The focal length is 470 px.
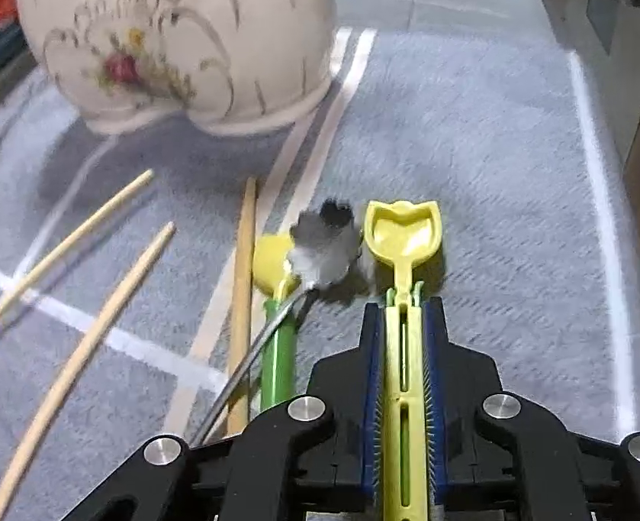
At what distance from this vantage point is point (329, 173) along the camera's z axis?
0.624 ft

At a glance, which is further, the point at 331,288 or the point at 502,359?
the point at 331,288

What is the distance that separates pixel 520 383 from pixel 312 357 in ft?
0.204

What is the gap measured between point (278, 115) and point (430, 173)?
0.077 m

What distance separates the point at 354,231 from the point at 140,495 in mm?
106

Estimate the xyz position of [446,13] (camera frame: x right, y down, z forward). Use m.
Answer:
(0.377, -0.769, 1.286)

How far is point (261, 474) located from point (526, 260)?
0.115m

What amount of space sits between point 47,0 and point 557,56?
265 mm

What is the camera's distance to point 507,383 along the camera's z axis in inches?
4.87

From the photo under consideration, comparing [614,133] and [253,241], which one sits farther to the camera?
[614,133]

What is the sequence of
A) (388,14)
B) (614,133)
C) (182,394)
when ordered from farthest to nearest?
1. (388,14)
2. (614,133)
3. (182,394)

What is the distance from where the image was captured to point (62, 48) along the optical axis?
0.187 meters

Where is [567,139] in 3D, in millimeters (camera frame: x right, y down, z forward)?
(105, -51, 176)

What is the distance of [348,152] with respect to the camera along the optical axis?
0.195m

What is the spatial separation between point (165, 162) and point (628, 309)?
8.08 inches

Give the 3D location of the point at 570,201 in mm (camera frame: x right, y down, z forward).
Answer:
(93, -21, 157)

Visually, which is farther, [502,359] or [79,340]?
[79,340]

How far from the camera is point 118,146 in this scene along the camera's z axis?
0.235m

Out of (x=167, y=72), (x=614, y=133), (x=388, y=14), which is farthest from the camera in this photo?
(x=388, y=14)

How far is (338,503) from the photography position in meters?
0.073

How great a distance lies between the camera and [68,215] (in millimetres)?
210

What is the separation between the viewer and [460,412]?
0.081m

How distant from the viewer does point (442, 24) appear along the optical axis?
4.101ft
